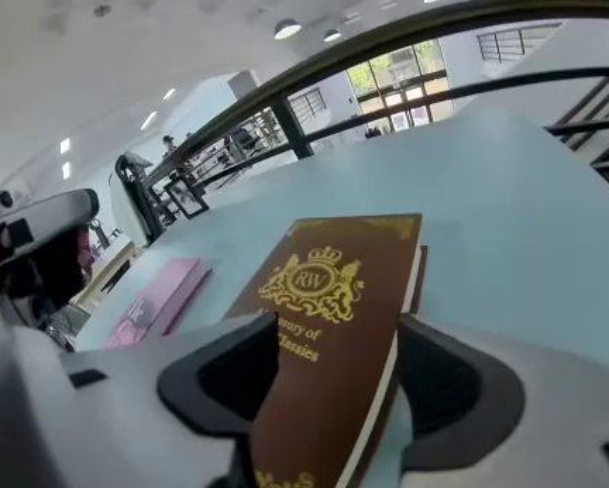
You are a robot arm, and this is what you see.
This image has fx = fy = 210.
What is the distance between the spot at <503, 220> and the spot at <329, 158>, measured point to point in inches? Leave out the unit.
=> 17.9
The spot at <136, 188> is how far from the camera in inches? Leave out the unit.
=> 36.0
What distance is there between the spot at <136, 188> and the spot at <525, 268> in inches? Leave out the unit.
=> 52.3
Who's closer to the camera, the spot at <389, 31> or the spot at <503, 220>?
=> spot at <503, 220>
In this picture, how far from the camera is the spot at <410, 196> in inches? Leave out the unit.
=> 10.4
